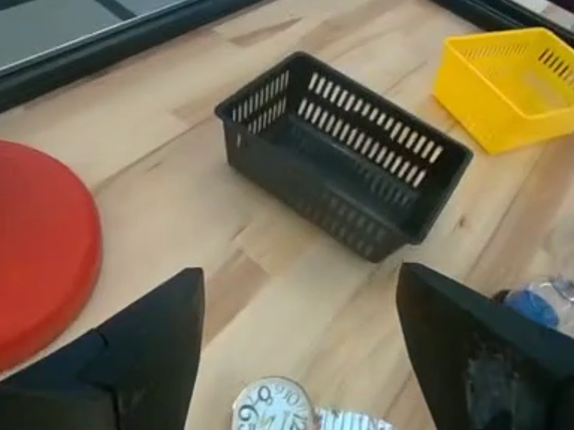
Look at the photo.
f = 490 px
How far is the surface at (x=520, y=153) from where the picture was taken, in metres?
0.459 m
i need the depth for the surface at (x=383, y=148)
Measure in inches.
14.9 in
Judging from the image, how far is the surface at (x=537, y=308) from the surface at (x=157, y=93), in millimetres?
317 mm
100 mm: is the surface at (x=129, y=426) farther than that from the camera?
No
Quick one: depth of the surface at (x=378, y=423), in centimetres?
23.4 cm
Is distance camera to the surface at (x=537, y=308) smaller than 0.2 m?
No
